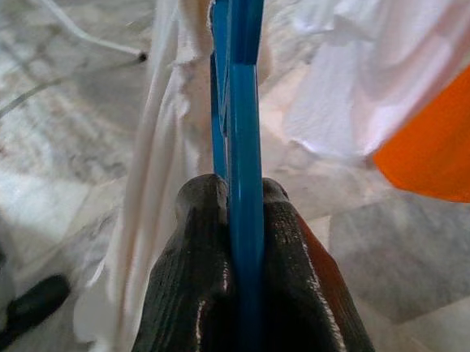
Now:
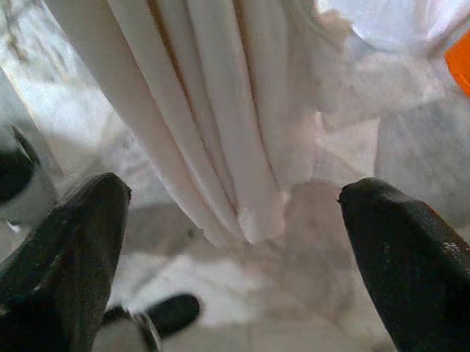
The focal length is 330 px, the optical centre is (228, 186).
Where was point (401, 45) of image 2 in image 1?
[343, 157]
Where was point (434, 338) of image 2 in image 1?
on the gripper
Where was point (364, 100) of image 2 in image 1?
[315, 200]
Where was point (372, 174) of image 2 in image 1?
hidden
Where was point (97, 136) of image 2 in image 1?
[64, 228]
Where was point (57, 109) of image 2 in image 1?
[26, 200]
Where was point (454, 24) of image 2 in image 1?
[383, 142]
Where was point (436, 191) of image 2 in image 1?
[383, 283]
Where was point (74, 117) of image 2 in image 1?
[43, 208]
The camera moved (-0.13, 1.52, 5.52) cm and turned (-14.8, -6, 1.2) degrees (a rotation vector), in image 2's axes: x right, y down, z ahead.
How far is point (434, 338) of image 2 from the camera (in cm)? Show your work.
Match in image 1: it moves with the camera, so can't triangulate
Estimated depth: about 6.4 cm
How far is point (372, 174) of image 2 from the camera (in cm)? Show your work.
Match in image 1: hidden, so can't triangulate
Estimated depth: about 75.1 cm
